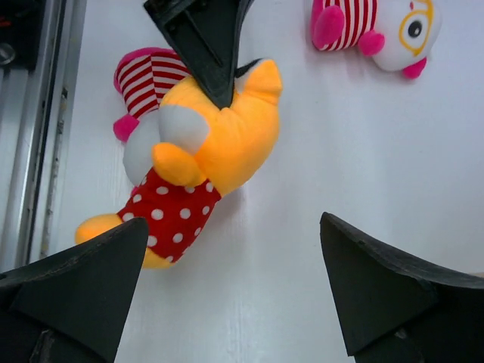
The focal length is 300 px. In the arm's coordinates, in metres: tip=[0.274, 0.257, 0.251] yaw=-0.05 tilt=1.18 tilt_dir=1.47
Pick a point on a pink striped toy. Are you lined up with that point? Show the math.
Pink striped toy: pixel (147, 72)
Where the gripper would land if it went straight down: (215, 255)
Offset right in the image ≈ -0.086 m
Offset up in the image ≈ 0.199 m
Image right, in the arm's axes = (cos(yaw), sin(yaw)) = (cos(-0.05), sin(-0.05)) = (0.999, -0.050)
Image up, in the arm's axes = (-sin(yaw), cos(yaw)) = (0.050, 0.999)
Move = offset right × image right + offset up × image up = -0.086 × (0.999, -0.050) + 0.199 × (0.050, 0.999) = (-0.076, 0.203) m
Target = tip + move = (0.274, 0.257) + (-0.076, 0.203) = (0.198, 0.460) m
Length of the move = √((-0.076)² + 0.203²) = 0.217 m
Lined up (within 0.02 m)? 0.217 ≥ 0.02, so no
